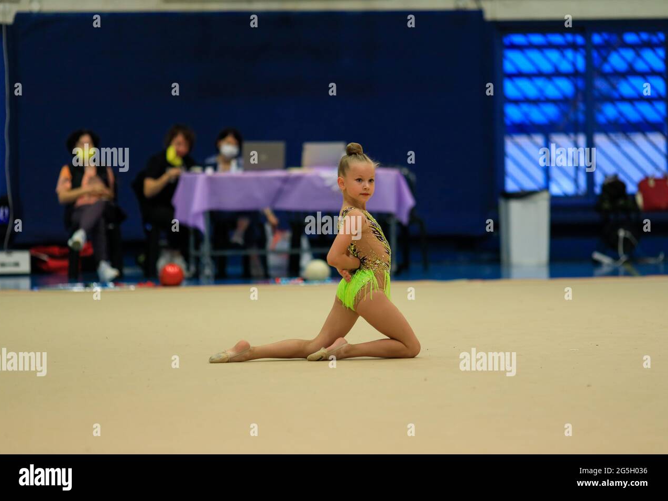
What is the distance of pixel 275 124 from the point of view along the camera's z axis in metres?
10.2

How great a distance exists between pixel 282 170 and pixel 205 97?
2.83 meters

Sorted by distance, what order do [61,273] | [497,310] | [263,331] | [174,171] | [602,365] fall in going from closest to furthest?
[602,365]
[263,331]
[497,310]
[174,171]
[61,273]

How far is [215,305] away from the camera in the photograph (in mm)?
5183

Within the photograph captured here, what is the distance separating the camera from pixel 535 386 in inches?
101

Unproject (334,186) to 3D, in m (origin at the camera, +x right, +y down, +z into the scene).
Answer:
(0.00, -0.51, 7.41)

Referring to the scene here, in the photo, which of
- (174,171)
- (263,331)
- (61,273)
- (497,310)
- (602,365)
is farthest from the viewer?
(61,273)

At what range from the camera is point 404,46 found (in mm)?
10188

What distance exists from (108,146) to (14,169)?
105cm

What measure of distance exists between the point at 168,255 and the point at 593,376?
5.57m

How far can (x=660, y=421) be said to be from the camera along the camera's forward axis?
2.10 meters

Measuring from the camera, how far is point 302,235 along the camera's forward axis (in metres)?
8.02

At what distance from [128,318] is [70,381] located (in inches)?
69.5

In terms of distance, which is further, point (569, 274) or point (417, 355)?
point (569, 274)

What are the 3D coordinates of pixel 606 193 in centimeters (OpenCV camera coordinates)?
(273, -57, 918)

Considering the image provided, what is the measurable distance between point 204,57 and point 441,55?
2630mm

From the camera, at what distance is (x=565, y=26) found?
10.4 meters

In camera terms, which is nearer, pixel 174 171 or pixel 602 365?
pixel 602 365

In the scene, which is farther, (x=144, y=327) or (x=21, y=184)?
(x=21, y=184)

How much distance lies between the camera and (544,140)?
10440mm

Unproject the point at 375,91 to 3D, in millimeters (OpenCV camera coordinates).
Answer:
(465, -1763, 10196)

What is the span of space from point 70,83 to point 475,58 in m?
4.46

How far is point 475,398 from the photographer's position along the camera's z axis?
2407 mm
